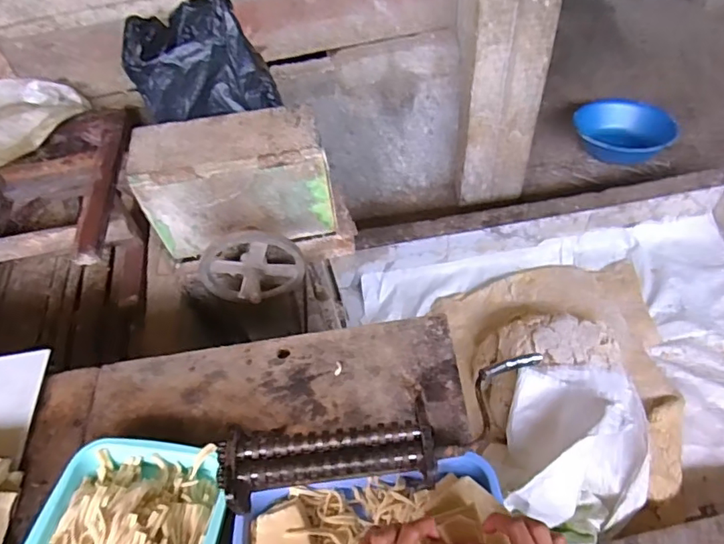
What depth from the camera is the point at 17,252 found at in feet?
4.42

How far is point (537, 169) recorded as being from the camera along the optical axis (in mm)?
2193

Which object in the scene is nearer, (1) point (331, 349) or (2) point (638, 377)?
(1) point (331, 349)

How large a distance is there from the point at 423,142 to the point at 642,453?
1.26 metres

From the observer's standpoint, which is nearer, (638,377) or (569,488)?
(569,488)

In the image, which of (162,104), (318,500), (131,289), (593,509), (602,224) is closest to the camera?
(318,500)

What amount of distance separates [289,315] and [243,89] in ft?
1.64

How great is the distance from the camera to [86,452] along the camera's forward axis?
700mm

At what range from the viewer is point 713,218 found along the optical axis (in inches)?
71.65

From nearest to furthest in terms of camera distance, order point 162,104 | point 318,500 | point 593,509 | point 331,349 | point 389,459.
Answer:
point 389,459 < point 318,500 < point 331,349 < point 162,104 < point 593,509

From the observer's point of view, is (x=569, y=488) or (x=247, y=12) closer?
(x=569, y=488)

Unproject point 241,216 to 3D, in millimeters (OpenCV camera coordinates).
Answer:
(-246, -112, 1130)

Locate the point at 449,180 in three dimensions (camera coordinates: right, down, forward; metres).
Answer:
(0.352, -0.360, 2.112)

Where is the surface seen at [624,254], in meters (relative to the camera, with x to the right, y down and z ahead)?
(0.951, -0.062, 1.862)

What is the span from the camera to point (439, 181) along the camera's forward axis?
212.1cm

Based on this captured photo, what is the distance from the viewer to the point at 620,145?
211.9 centimetres

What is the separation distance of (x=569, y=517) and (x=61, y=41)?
182.3cm

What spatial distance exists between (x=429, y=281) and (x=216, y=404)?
3.805 feet

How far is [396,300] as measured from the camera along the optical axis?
1.82 meters

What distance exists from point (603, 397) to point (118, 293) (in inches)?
48.92

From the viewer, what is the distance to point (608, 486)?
1.26 meters

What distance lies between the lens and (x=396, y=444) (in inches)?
17.73

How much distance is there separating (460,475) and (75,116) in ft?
4.55
